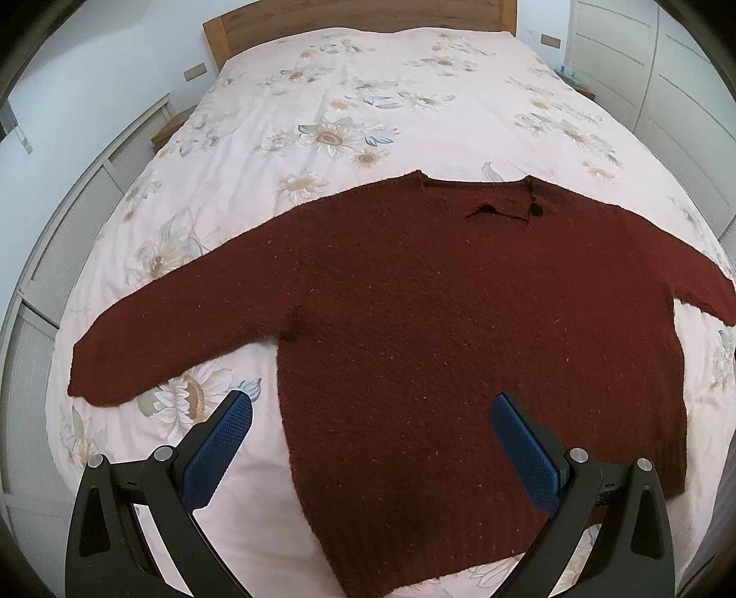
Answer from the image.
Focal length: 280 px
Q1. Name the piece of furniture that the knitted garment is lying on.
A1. a bed

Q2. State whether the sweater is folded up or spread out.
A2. spread out

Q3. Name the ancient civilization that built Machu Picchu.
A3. the Inca

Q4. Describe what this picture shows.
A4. A dark red knitted sweater lies on a bed with a pale floral cover, with two black gripper jaws with blue pads in the foreground.

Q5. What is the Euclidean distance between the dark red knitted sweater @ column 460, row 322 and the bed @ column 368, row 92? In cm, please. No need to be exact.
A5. 69 cm

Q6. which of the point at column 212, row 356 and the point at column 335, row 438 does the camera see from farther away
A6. the point at column 212, row 356

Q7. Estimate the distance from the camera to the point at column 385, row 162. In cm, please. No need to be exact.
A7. 40 cm

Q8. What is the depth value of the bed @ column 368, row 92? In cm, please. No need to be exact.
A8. 60 cm

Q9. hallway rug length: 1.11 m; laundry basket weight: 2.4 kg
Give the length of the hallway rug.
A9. 1.11 m

